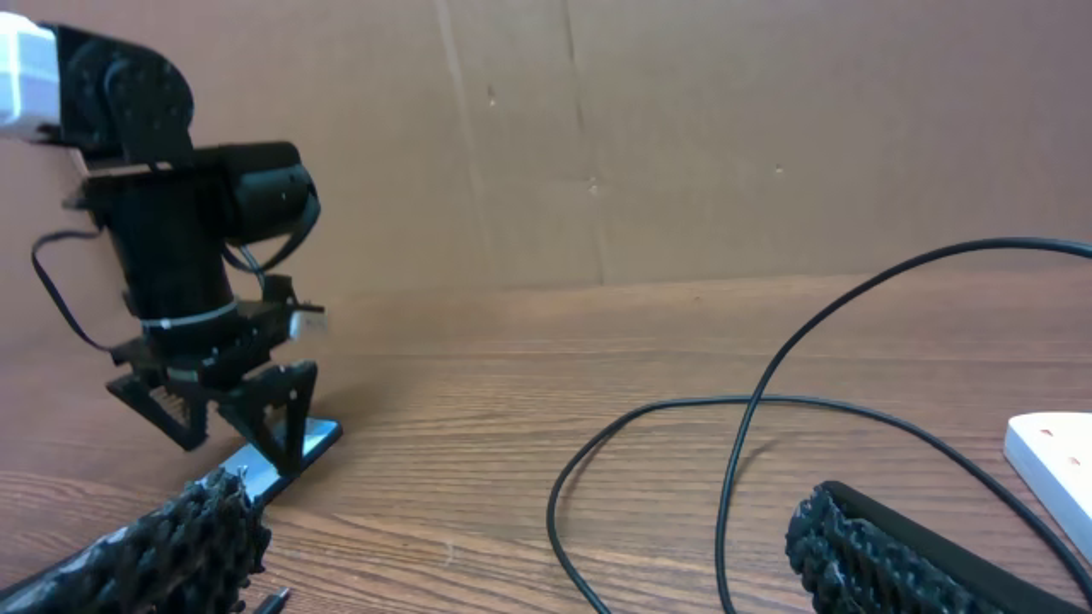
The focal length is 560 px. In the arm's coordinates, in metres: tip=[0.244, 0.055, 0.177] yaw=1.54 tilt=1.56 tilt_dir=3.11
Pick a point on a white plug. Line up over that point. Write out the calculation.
White plug: at (1048, 437)
Where the gripper would land: below the picture
Offset right in the picture ≈ 0.243 m
Offset up in the picture ≈ 0.164 m
Picture right, in the arm's axes = (cos(yaw), sin(yaw)) = (cos(1.54), sin(1.54)) = (0.031, 1.000)
Picture up, in the arm's axes = (-sin(yaw), cos(yaw)) = (-1.000, 0.031)
Move = offset right × picture right + offset up × picture up = 0.243 × (0.031, 1.000) + 0.164 × (-1.000, 0.031) = (-0.156, 0.248) m
Target = tip + move = (0.244, 0.055) + (-0.156, 0.248) = (0.088, 0.303) m
Length of the move = √((-0.156)² + 0.248²) = 0.293 m
Lined up already (within 0.02 m)? 0.293 ≥ 0.02, so no
